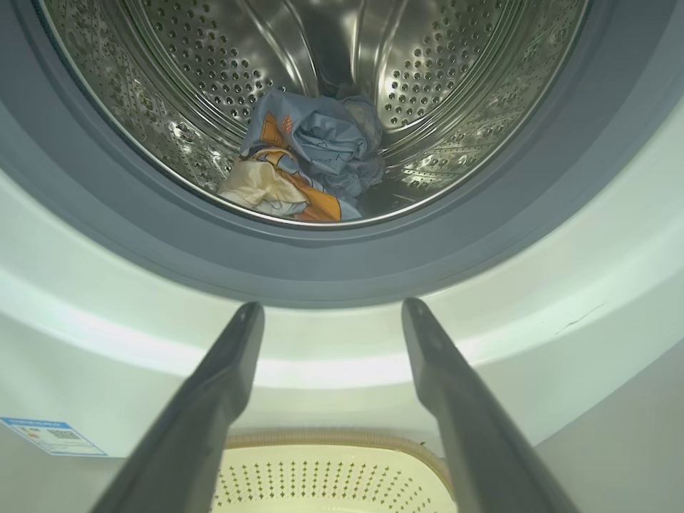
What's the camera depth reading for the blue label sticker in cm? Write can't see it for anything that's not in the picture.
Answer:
30.6
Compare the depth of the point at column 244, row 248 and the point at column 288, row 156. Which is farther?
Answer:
point at column 288, row 156
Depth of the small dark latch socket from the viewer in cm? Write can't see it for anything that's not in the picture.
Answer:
can't see it
